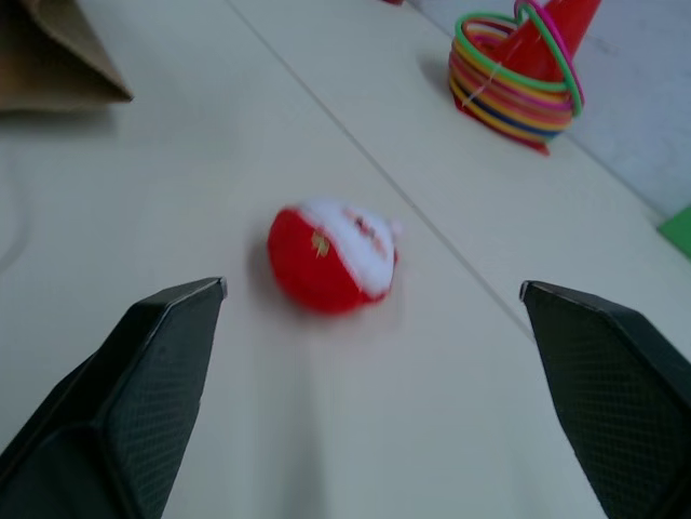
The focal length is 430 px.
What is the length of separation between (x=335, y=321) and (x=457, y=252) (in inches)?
5.02

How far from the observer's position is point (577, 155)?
56.8cm

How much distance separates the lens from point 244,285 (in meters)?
0.204

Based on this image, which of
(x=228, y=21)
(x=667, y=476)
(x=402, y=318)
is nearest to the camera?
(x=667, y=476)

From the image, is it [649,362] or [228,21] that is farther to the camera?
[228,21]

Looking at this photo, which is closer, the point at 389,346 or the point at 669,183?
the point at 389,346

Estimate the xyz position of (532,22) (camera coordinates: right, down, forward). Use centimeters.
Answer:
(21.1, -25.7, 46.6)

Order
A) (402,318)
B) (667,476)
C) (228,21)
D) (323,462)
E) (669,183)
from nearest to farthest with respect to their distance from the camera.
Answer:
(667,476), (323,462), (402,318), (228,21), (669,183)

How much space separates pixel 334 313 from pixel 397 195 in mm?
149

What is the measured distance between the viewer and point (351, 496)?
157 millimetres

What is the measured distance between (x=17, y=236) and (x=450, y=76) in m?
0.471

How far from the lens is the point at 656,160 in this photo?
1.879 feet

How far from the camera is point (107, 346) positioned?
64 millimetres

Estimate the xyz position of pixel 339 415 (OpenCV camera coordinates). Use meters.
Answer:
(0.000, 0.066, 0.178)

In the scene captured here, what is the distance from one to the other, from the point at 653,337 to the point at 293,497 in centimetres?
12.7

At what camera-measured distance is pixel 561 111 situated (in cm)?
48.5

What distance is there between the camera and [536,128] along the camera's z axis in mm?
488

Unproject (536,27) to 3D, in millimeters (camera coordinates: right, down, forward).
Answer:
(214, -251, 466)

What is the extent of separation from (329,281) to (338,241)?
1.8 cm

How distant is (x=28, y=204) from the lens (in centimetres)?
18.2

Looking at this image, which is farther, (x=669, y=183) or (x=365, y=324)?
(x=669, y=183)

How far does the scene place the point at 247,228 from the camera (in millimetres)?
228

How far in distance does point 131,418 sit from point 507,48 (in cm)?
56.2
